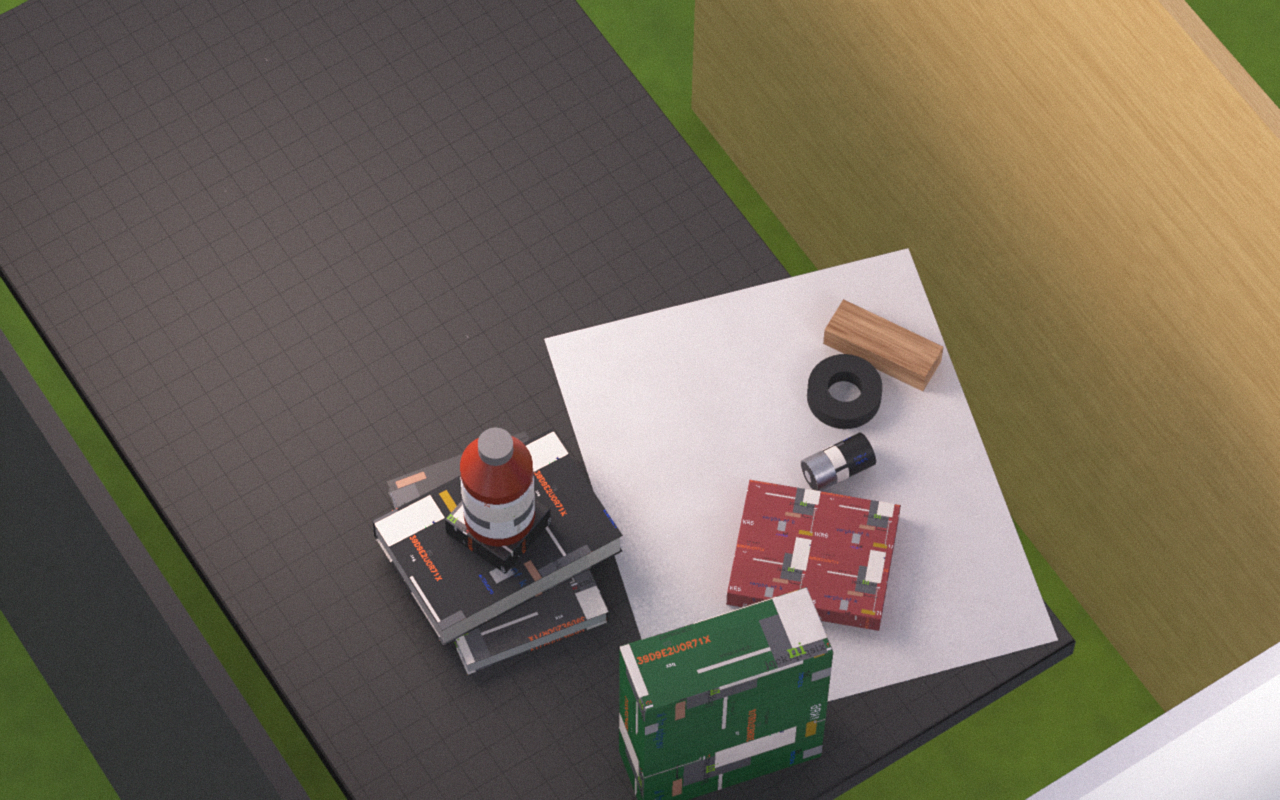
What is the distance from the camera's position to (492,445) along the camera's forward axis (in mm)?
3237

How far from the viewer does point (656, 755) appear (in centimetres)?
319.9

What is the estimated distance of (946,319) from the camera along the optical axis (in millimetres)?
4287

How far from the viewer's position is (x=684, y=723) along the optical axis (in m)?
3.162

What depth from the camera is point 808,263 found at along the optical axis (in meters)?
4.580

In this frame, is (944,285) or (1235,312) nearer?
(1235,312)

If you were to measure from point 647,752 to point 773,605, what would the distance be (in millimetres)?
164

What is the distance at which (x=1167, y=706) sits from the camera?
4.281 meters

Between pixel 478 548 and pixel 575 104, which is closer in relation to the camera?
pixel 478 548

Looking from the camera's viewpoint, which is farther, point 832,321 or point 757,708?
point 832,321

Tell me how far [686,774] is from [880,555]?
0.289 m

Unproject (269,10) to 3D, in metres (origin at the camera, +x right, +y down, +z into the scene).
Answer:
(-0.361, -0.379, 3.711)

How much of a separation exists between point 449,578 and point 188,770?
16.37 inches

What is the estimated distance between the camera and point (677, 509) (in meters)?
3.447

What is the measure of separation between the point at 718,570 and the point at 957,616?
0.217 metres

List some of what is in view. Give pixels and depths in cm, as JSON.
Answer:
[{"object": "book", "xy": [474, 583], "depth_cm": 335.0}]

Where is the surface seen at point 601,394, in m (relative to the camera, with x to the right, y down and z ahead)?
(-0.035, -0.005, 3.504)

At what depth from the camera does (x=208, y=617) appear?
4344 millimetres
